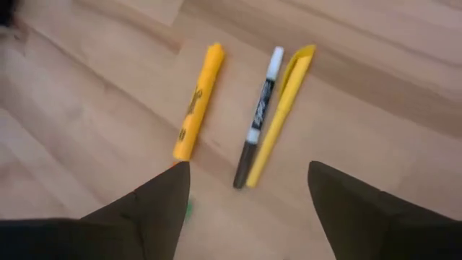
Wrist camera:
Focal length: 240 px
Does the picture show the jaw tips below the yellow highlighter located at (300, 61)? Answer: Yes.
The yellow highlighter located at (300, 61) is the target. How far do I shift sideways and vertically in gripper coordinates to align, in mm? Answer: Go 52 mm to the right and 42 mm up.
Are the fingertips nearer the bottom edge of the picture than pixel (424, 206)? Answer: No.
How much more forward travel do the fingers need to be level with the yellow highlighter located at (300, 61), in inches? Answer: 4.6 in forward.
